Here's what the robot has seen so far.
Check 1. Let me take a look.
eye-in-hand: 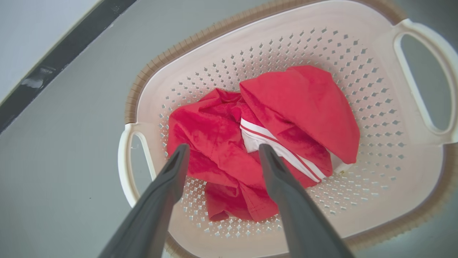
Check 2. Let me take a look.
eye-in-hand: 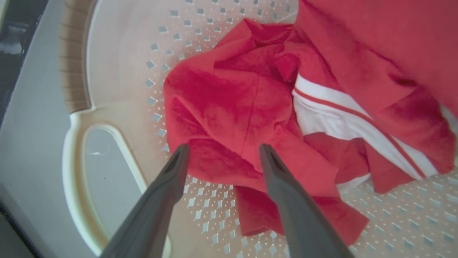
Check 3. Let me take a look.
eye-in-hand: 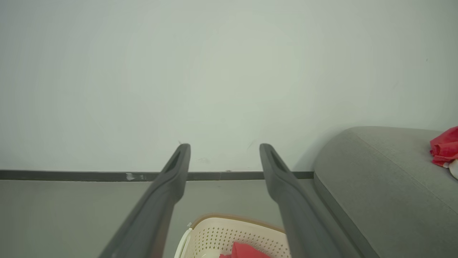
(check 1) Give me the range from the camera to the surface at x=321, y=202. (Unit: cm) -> 21.7 centimeters
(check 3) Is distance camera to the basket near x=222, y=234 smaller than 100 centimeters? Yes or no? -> yes
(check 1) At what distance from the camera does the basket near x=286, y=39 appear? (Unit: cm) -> 19.0 centimeters
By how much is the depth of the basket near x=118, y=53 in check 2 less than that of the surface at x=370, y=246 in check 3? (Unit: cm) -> 36.3 centimeters
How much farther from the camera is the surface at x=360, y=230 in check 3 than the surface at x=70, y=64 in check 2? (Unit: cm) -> 41.5 centimeters
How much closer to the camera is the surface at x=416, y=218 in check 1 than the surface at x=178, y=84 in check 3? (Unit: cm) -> 37.4 centimeters
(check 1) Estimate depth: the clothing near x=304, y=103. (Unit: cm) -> 19.0 centimeters
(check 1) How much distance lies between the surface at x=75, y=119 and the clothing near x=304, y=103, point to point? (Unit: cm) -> 43.5 centimeters
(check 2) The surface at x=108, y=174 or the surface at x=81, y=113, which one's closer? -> the surface at x=81, y=113
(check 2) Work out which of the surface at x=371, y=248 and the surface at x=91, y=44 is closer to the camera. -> the surface at x=91, y=44
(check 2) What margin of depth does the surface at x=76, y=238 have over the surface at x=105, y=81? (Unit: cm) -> 27.2 centimeters
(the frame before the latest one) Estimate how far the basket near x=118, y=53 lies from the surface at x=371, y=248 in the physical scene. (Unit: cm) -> 22.5 centimeters
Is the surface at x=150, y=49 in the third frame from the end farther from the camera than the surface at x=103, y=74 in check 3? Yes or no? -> no
